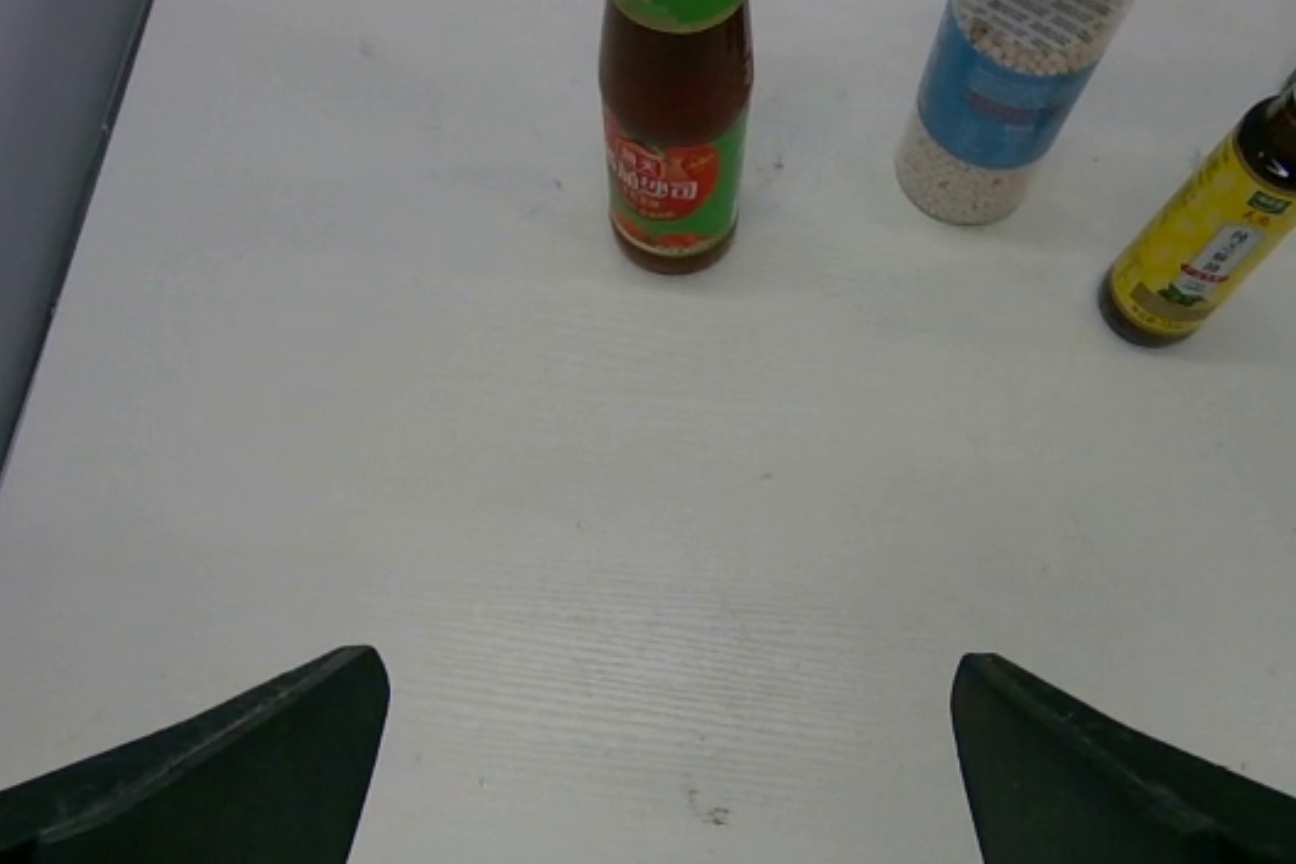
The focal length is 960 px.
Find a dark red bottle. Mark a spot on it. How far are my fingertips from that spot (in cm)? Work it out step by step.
Where the fingertips would meet: at (667, 670), depth ≈ 14.9 cm
Dark red bottle: at (678, 128), depth ≈ 30.6 cm
Ahead = object depth − fingertip depth = 30.6 − 14.9 = 15.7 cm
Right of the fingertips ≈ -0.2 cm
Down from the fingertips ≈ -15.6 cm
Total distance = √(ahead² + right² + down²) = √(15.7² + (-0.2)² + (-15.6)²) = 22.1 cm
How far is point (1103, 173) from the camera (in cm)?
41.5
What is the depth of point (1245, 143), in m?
0.298
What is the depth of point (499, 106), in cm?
41.3
